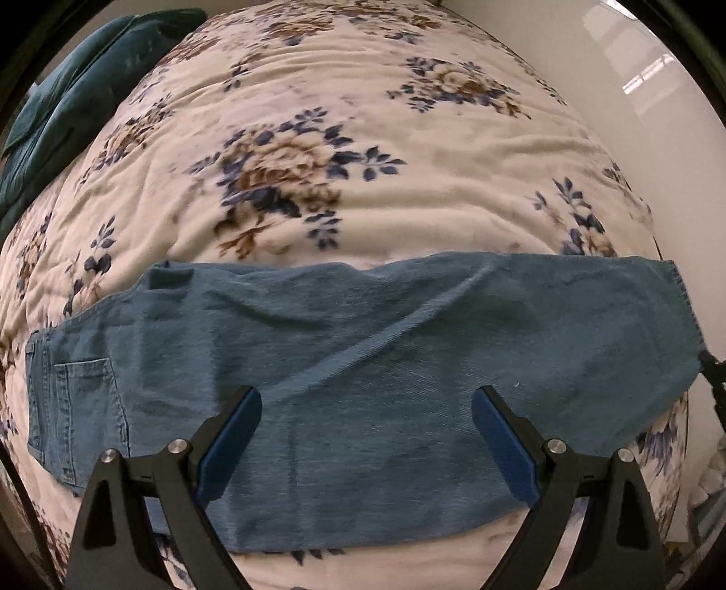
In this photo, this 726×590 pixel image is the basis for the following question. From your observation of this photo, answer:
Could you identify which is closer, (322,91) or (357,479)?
(357,479)

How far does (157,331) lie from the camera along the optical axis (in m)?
0.183

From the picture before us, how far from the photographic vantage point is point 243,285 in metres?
0.187

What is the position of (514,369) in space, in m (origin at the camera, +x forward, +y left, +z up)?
(0.182, -0.110, -0.046)

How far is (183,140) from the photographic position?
10.57 inches

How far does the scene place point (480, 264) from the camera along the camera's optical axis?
19.9 cm

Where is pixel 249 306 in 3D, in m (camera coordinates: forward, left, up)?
(0.184, 0.081, 0.001)

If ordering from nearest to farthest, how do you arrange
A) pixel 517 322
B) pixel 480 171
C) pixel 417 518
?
pixel 417 518, pixel 517 322, pixel 480 171

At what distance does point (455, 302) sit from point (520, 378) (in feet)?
0.250

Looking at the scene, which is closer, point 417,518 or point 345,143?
point 417,518

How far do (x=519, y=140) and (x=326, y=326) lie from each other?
0.327m

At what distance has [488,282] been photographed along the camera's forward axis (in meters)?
0.195

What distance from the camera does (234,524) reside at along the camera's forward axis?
0.143 m

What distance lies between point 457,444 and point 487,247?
0.157 meters

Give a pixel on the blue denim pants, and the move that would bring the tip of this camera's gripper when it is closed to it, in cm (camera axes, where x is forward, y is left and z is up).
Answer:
[363, 363], offset (5.0, 0.2, -0.2)

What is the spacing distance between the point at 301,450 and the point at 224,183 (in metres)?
0.255

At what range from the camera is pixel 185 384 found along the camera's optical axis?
0.177 meters

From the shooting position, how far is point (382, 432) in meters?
0.171

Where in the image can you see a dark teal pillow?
(68, 105)

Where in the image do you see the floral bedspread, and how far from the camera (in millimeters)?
(317, 135), 259 millimeters
